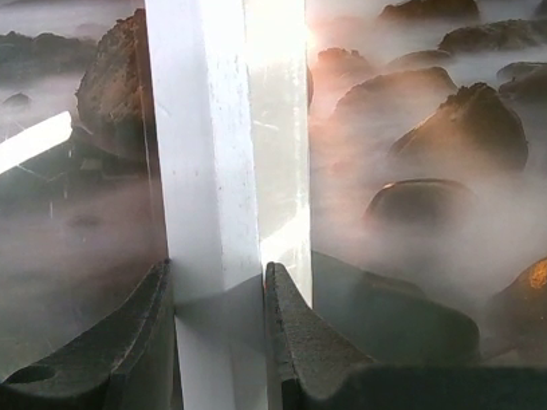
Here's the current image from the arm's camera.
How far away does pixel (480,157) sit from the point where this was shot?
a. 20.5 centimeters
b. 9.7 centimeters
a. 20.5 centimeters
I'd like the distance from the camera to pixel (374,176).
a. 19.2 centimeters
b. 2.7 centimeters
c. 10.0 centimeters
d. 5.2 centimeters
a. 19.2 centimeters
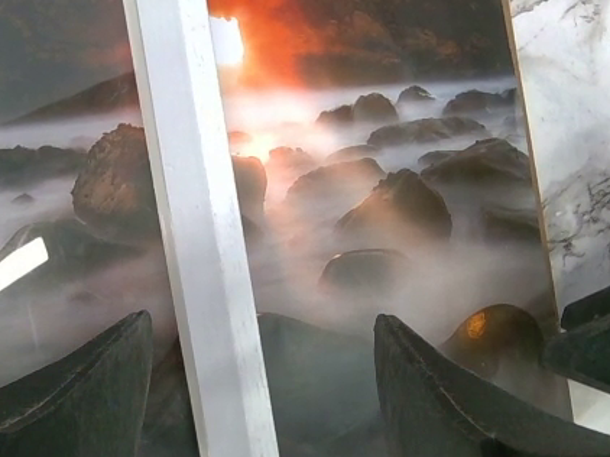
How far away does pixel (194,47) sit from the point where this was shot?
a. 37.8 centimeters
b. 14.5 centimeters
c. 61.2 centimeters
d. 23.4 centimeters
d. 23.4 centimeters
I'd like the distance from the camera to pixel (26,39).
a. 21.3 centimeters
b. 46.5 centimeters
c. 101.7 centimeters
a. 21.3 centimeters
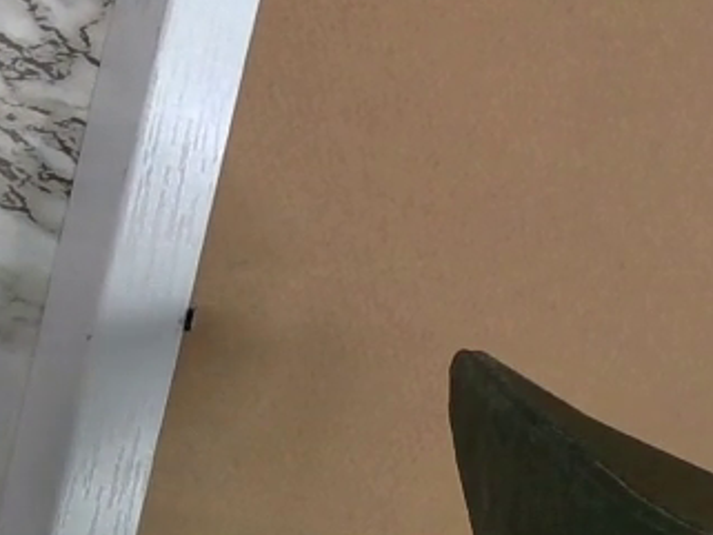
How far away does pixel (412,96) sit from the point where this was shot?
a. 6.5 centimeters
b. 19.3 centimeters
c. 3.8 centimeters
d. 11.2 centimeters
b. 19.3 centimeters
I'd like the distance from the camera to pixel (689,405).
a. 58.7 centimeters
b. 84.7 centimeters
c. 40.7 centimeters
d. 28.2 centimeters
d. 28.2 centimeters
